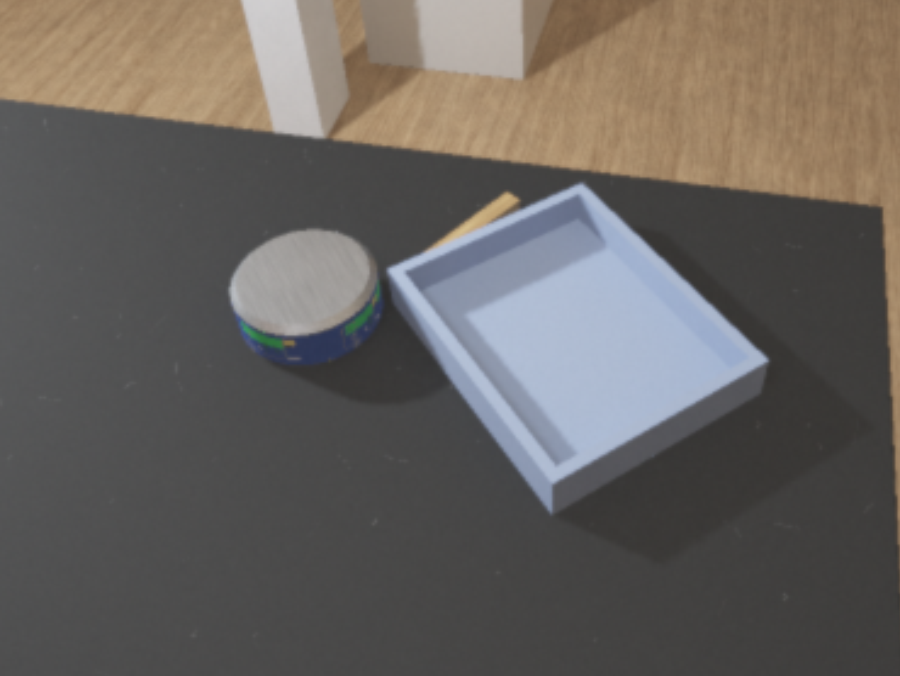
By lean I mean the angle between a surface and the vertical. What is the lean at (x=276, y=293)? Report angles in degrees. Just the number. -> 90
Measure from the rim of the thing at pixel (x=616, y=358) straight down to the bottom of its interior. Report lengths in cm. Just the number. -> 2.2
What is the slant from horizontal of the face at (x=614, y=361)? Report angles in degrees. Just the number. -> 0
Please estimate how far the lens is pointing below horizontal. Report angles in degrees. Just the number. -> 49
